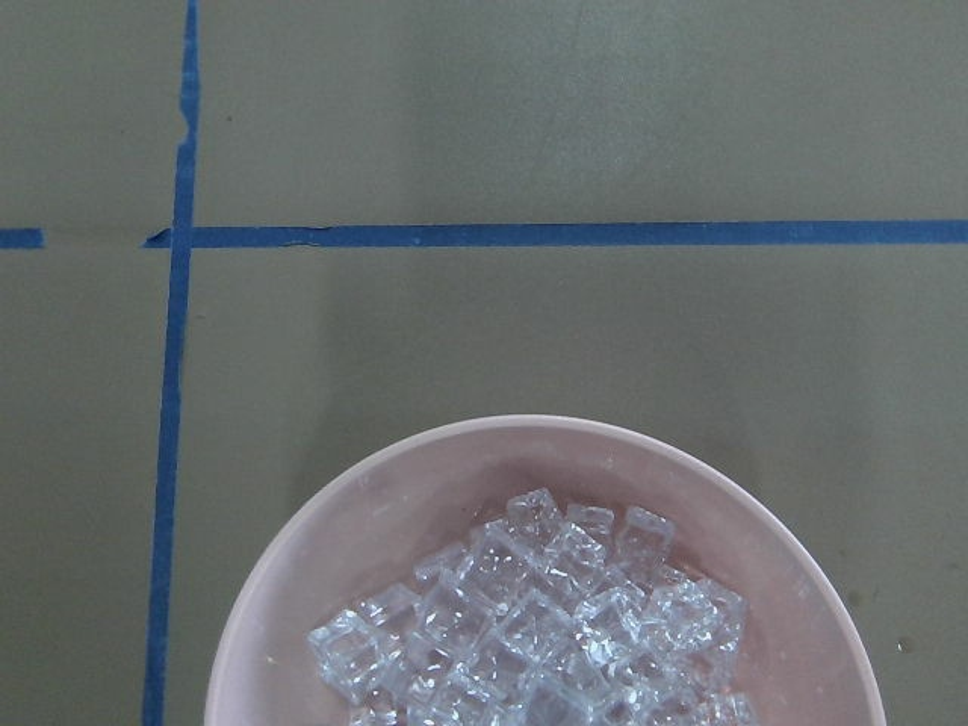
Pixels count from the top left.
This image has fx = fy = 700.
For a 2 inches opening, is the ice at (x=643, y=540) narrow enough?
yes

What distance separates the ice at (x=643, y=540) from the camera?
~27 centimeters

